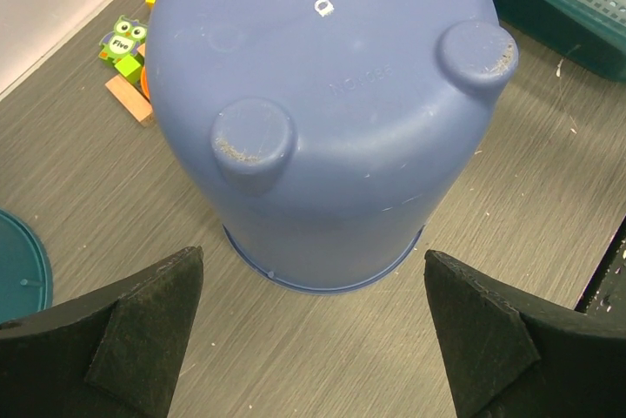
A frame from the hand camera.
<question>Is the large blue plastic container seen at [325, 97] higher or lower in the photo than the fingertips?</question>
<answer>higher</answer>
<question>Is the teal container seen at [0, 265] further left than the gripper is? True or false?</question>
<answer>true</answer>
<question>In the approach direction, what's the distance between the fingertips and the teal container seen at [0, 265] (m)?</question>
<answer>0.110 meters</answer>
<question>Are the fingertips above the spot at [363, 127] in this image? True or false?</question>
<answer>false</answer>
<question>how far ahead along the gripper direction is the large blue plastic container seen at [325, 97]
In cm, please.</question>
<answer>6.4 centimeters</answer>
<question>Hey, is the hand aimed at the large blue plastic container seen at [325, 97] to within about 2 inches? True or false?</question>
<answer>true</answer>
